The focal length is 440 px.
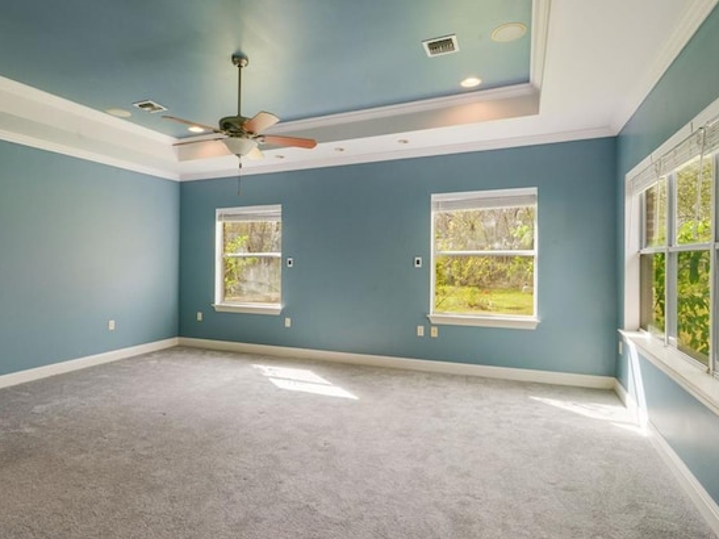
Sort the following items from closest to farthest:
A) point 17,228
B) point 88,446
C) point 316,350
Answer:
point 88,446 → point 17,228 → point 316,350

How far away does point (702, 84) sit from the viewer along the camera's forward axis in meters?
2.29

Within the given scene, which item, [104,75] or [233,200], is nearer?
[104,75]

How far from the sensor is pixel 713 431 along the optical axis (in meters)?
2.14

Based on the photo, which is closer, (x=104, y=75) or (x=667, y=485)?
(x=667, y=485)

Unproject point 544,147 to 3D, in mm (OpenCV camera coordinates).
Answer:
(1856, -1220, 4402)

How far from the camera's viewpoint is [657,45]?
261 cm

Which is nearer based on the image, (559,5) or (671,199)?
(559,5)

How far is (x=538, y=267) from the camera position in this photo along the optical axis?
4473 millimetres

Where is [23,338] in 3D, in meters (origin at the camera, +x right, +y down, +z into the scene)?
(-3.41, 0.70, 4.37)

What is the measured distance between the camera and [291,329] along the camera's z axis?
18.4 feet

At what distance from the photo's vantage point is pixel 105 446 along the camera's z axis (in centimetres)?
288

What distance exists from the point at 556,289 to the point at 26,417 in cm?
479

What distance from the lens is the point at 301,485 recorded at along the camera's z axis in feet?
7.96

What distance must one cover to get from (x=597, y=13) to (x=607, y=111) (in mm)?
1631

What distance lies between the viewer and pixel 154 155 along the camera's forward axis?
5140mm

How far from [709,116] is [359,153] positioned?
337 centimetres

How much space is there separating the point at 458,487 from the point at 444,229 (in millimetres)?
3014

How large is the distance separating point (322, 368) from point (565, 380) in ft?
8.32

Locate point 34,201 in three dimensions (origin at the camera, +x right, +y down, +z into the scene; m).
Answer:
(-3.36, -0.70, 4.45)

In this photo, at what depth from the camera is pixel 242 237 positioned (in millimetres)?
6048

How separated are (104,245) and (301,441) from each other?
12.3 ft

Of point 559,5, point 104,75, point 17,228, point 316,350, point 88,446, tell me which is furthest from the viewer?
point 316,350
